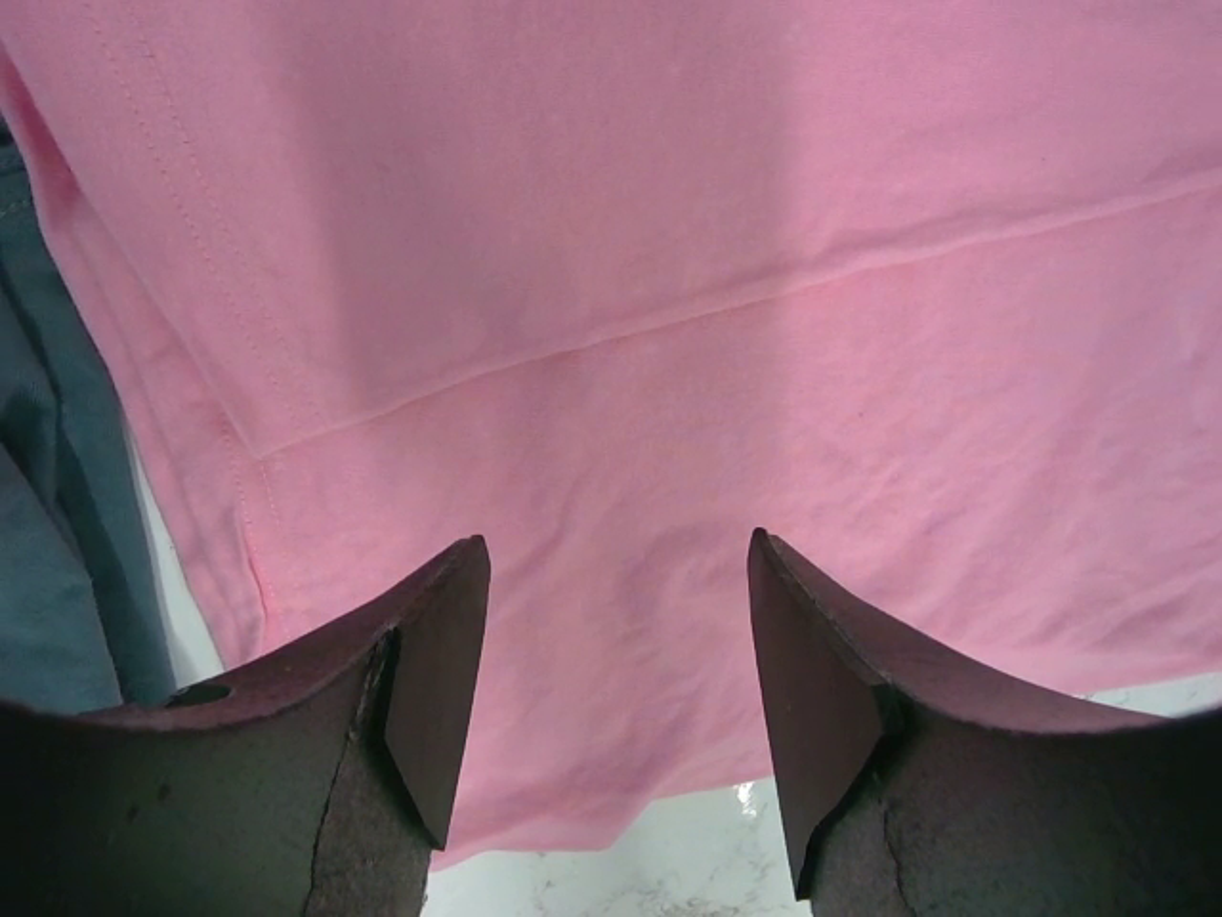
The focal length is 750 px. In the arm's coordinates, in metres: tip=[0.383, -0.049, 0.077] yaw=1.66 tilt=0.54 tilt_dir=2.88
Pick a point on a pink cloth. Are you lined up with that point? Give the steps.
Pink cloth: pixel (608, 287)
Going straight down, the gripper lands at: (568, 443)
Offset right in the picture ≈ 0.012 m
Offset up in the picture ≈ 0.042 m
Picture right, in the arm's axes = (cos(yaw), sin(yaw)) = (cos(1.66), sin(1.66)) = (-0.089, 0.996)
Picture up, in the arm's axes = (-sin(yaw), cos(yaw)) = (-0.996, -0.089)
Move = offset right × picture right + offset up × picture up = 0.012 × (-0.089, 0.996) + 0.042 × (-0.996, -0.089) = (-0.043, 0.008) m
Goal = tip + move = (0.383, -0.049) + (-0.043, 0.008) = (0.340, -0.041) m
Distance to move = √((-0.043)² + 0.008²) = 0.044 m
Lined up (within 0.02 m)? 0.044 ≥ 0.02, so no
